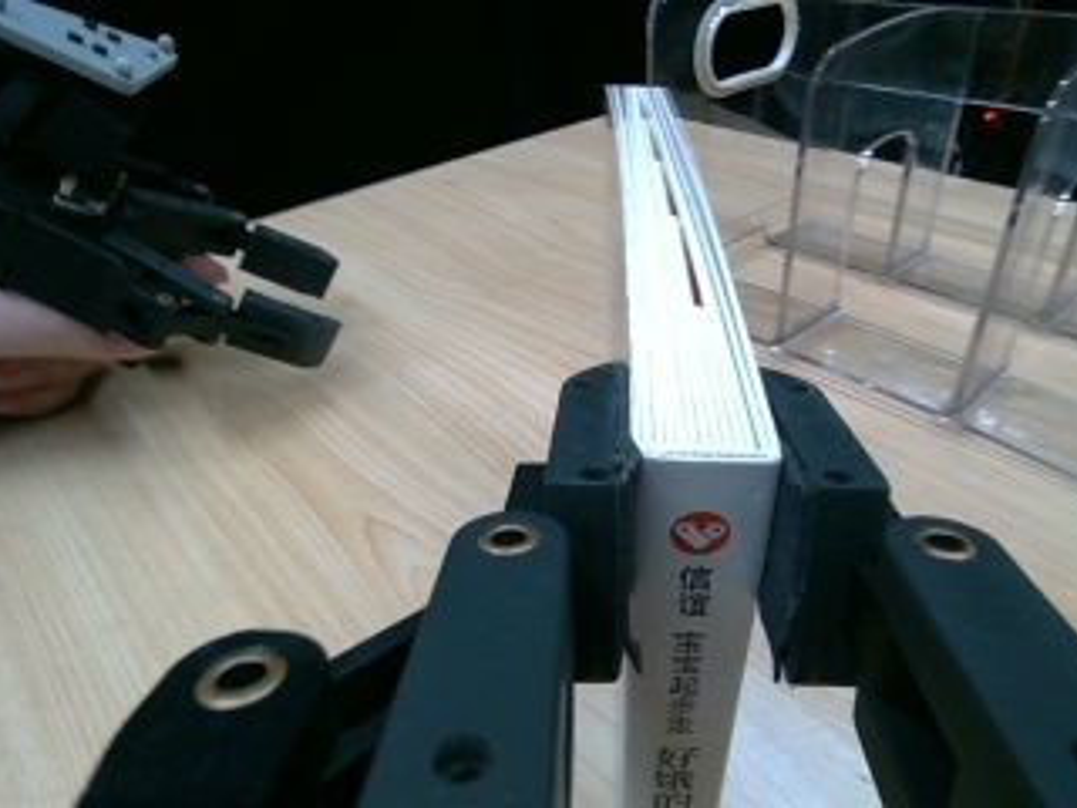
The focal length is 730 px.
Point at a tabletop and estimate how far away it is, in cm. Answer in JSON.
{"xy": [331, 439], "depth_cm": 29.3}
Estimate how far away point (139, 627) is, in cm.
21.9
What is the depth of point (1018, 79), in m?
0.333
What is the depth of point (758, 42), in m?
0.355
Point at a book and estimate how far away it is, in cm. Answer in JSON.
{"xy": [678, 318], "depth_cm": 11.5}
